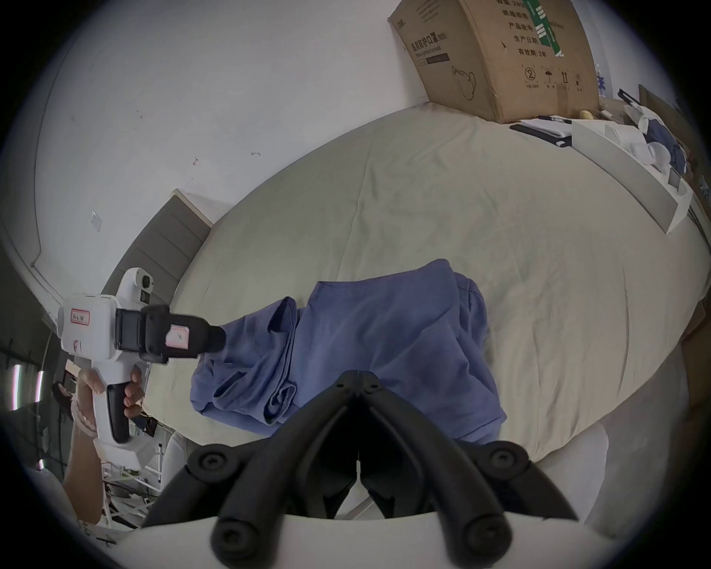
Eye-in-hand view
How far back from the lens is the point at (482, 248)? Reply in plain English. The point at (482, 248) is at a depth of 21.4 cm.
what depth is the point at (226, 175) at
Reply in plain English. The camera sees the point at (226, 175) at a depth of 97.4 cm.
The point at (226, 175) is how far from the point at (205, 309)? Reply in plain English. The segment joining the point at (205, 309) and the point at (226, 175) has a length of 93.6 cm.
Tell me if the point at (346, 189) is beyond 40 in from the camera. no
